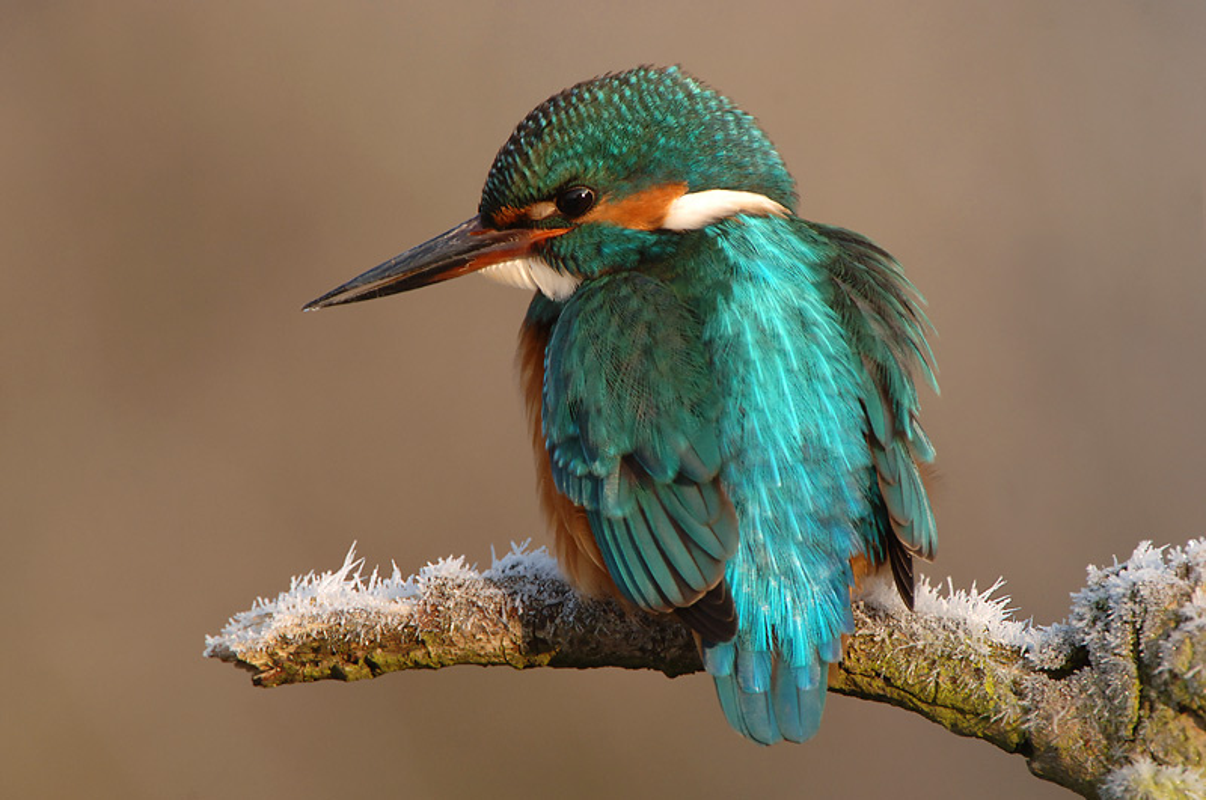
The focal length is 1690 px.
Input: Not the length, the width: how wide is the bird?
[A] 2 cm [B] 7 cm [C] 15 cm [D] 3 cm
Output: B
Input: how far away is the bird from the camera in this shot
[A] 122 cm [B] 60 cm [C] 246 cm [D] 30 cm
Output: D
